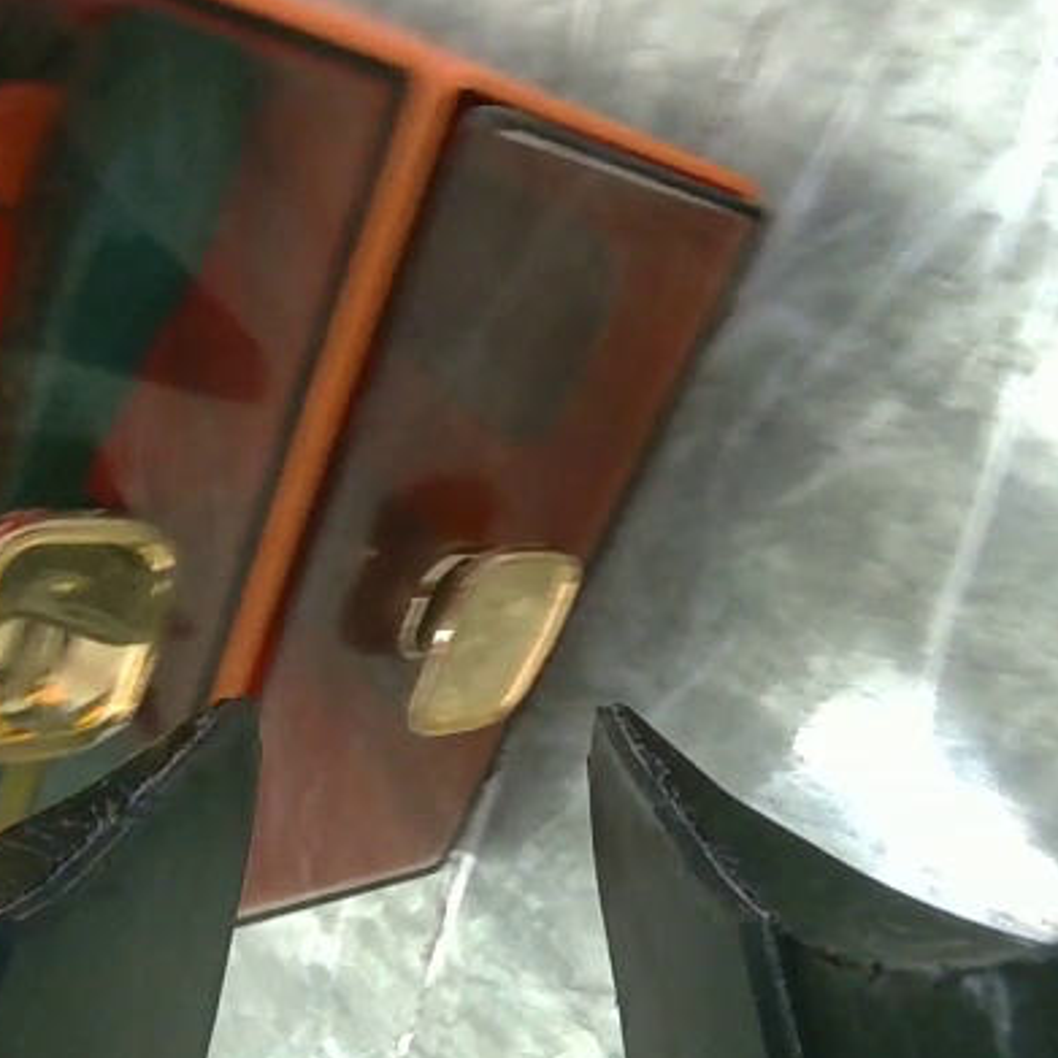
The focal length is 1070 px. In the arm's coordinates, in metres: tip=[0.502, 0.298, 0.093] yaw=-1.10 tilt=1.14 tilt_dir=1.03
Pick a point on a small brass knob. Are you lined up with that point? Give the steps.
Small brass knob: pixel (485, 618)
Spot straight below the gripper: (730, 693)
Offset right in the image ≈ -0.017 m
Offset up in the image ≈ 0.014 m
Image right, in the arm's axes = (cos(yaw), sin(yaw)) = (cos(-1.10), sin(-1.10)) = (0.454, -0.891)
Image up, in the arm's axes = (-sin(yaw), cos(yaw)) = (0.891, 0.454)
Move = offset right × image right + offset up × image up = -0.017 × (0.454, -0.891) + 0.014 × (0.891, 0.454) = (0.005, 0.022) m
New position = tip + move = (0.502, 0.298) + (0.005, 0.022) = (0.507, 0.320) m
Distance to move = √(0.005² + 0.022²) = 0.023 m
Lined up (within 0.02 m)? 0.023 ≥ 0.02, so no
